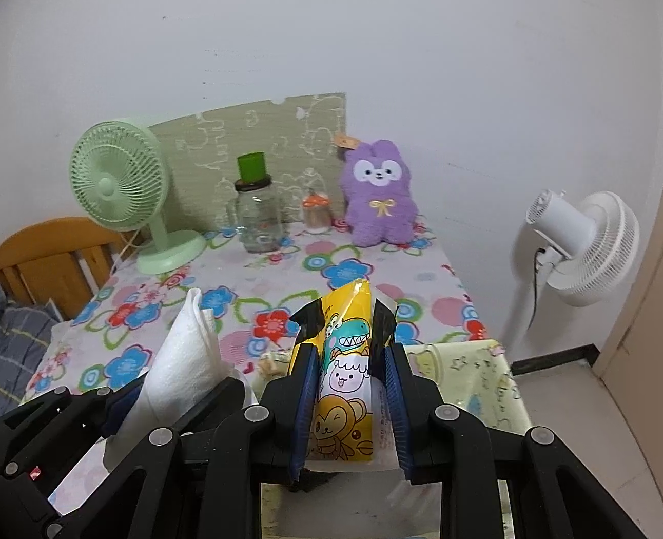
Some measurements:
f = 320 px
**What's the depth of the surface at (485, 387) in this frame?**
Around 22.9 centimetres.

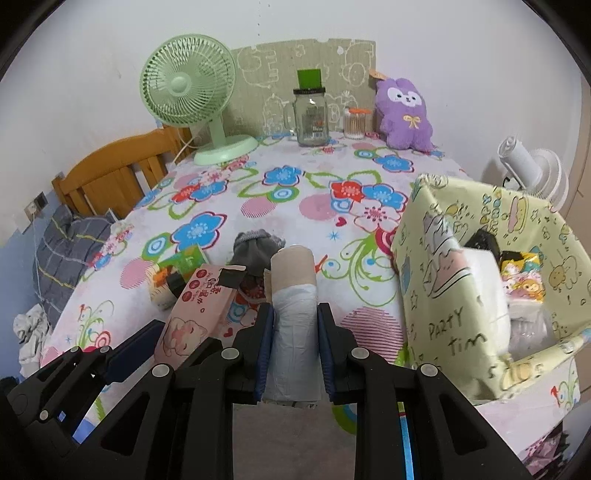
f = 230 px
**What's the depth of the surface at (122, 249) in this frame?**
Around 29.6 centimetres.

